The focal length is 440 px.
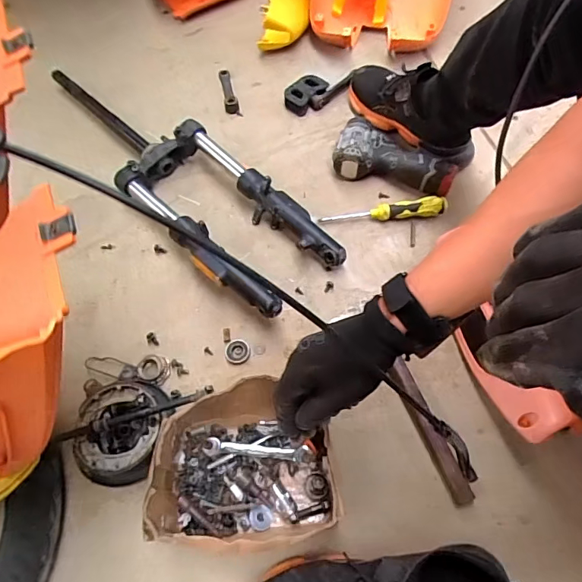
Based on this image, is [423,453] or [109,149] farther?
[109,149]

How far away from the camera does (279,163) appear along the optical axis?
2.569 feet

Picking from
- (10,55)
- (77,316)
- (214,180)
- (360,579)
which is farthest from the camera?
(214,180)

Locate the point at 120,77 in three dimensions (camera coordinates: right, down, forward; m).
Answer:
(-0.356, -0.445, 0.913)

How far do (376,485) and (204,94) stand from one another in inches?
30.89

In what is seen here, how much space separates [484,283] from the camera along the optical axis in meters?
0.333

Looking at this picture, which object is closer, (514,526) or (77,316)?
(514,526)

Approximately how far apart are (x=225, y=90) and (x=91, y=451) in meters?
0.692

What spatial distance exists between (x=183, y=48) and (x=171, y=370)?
746 mm

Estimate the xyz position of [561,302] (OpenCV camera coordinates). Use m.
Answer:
(0.094, 0.004, 0.153)

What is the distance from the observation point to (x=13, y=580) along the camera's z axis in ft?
1.471

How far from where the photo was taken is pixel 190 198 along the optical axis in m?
0.761

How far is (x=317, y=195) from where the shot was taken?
29.49 inches

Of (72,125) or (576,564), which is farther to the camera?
(72,125)

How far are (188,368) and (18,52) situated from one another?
17.20 inches

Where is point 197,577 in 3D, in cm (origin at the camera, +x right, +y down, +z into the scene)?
(-10.6, 32.3, 49.3)

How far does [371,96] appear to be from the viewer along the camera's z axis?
0.831 m

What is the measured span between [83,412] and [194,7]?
3.088 feet

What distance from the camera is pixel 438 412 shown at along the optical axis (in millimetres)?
576

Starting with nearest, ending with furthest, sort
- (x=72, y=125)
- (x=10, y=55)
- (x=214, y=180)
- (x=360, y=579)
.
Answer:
(x=10, y=55)
(x=360, y=579)
(x=214, y=180)
(x=72, y=125)

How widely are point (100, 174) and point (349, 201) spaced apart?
45.6 centimetres

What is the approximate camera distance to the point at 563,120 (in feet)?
1.002

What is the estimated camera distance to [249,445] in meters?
0.541
